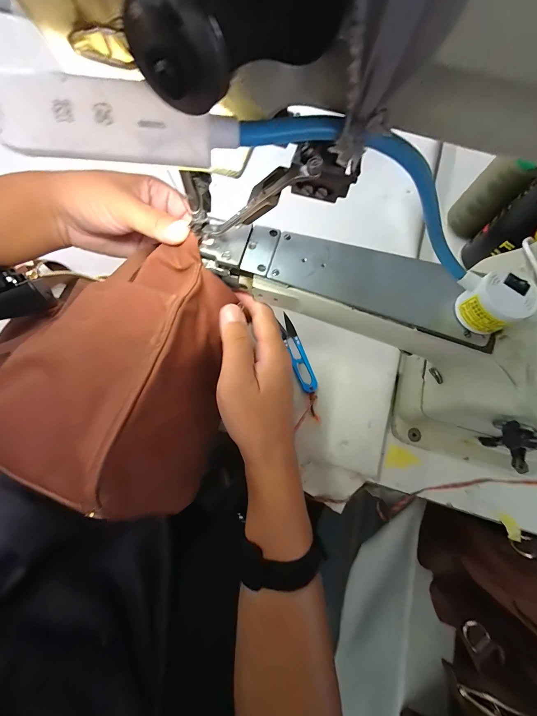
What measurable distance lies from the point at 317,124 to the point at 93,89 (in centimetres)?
7.8

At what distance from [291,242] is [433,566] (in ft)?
1.510

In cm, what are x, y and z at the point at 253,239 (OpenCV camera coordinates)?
(-1.2, -9.3, 22.5)

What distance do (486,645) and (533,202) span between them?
492mm

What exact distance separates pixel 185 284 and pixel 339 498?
0.284 m

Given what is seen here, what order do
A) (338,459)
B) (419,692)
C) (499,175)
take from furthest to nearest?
1. (419,692)
2. (499,175)
3. (338,459)

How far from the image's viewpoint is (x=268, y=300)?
243mm

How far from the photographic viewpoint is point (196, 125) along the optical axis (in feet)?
0.333

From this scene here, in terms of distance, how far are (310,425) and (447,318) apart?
0.170 meters

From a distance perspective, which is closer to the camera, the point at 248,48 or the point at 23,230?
the point at 248,48

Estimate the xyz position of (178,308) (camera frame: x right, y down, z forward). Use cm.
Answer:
(-6.5, -3.6, 21.0)

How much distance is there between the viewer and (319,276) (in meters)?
0.220

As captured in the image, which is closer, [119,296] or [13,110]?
[13,110]

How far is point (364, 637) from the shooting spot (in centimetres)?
53.5

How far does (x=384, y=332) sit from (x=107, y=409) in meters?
0.203

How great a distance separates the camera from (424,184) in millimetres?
149

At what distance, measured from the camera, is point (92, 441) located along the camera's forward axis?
16.4cm

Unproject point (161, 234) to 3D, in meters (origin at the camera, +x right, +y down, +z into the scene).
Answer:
(-0.082, -0.095, 0.222)

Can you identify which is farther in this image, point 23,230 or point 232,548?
point 232,548

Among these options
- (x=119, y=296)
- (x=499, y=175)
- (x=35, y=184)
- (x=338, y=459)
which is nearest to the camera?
(x=119, y=296)

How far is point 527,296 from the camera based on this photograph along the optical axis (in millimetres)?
185

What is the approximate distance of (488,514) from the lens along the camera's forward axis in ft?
1.047

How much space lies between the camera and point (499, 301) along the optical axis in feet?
0.614
